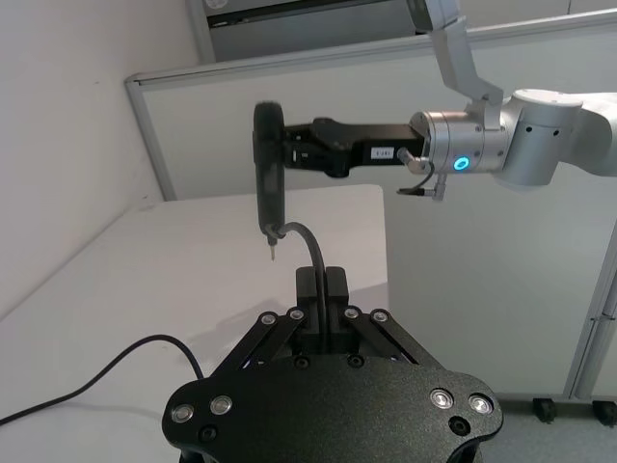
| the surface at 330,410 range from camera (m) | 0.095 |
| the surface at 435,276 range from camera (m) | 0.921 |
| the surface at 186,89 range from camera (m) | 0.735 |
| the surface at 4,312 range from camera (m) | 0.491 |
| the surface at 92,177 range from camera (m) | 0.648 |
